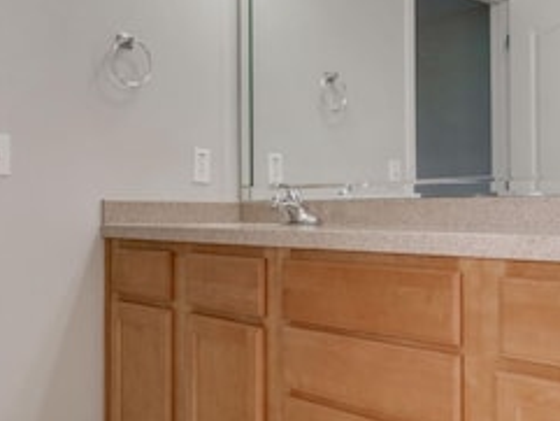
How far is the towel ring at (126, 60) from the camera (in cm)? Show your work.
Edge pixels: (129, 32), (129, 90)
True size ≈ 18.1 cm
Apparent size = 90 − 32 = 58 px
Focal length ≈ 740 px
Depth = focal length × true size ÷ apparent size = 740 × 18.1 ÷ 58 = 230.9 cm
